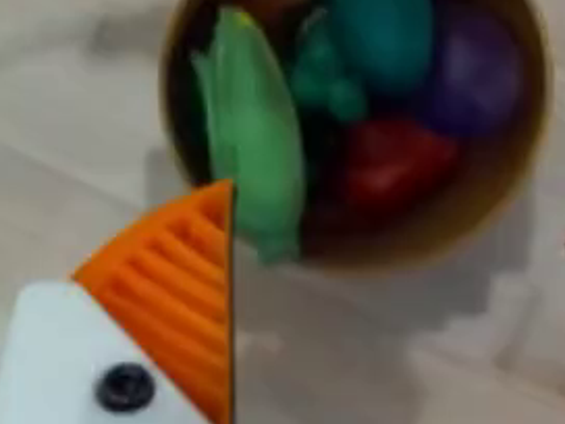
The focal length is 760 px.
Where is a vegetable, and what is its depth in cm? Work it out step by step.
Location: (252, 131)
Opposite edges: (230, 6), (275, 262)
Span in pixels = √((275 − 230)² + (262 − 6)²) = 260 px
True span ≈ 10.4 cm
Distance = focal length × true span ÷ span in pixels = 760 × 10.4 ÷ 260 = 30.4 cm
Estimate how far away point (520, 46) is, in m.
0.29
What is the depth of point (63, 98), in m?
0.39
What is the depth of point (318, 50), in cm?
32.3
